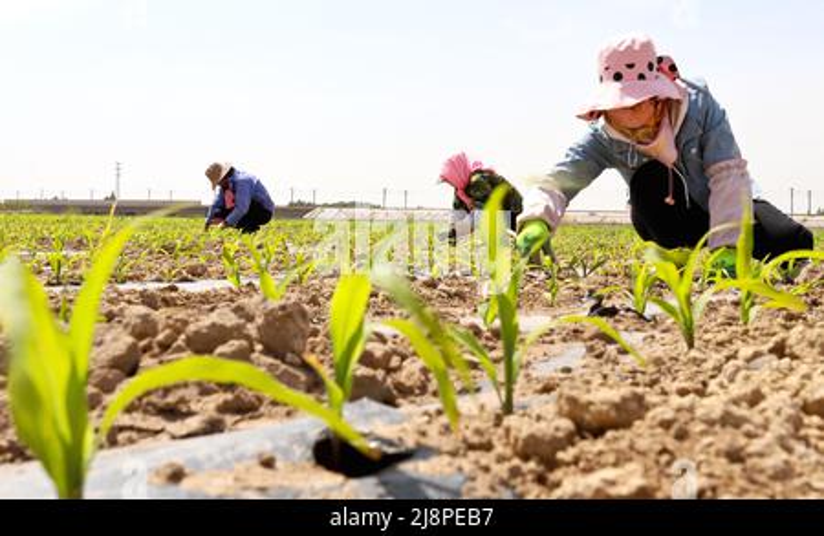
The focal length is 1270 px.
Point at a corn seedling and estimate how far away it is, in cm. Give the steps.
Position in the image: (345, 343)
Opposite edges: (336, 458), (354, 275)
Span in pixels = √((354 - 336)² + (458 - 275)²) = 184 px
True span ≈ 12.3 cm
Distance = focal length × true span / span in pixels = 1270 × 12.3 / 184 = 84.9 cm
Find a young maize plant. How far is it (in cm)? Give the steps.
Position in the image: (509, 313)
Opposite edges: (493, 192), (513, 410)
Span in pixels = √((513 - 493)² + (410 - 192)²) = 219 px
True span ≈ 16.6 cm
Distance = focal length × true span / span in pixels = 1270 × 16.6 / 219 = 96.3 cm
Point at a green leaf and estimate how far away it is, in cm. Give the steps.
Position in the image: (226, 375)
Opposite edges: (127, 383), (368, 445)
Span in pixels = √((368 - 127)² + (445 - 383)²) = 249 px
True span ≈ 14.8 cm
Distance = focal length × true span / span in pixels = 1270 × 14.8 / 249 = 75.5 cm
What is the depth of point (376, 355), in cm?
110.0
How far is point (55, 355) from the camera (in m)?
0.719
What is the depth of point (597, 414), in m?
0.863
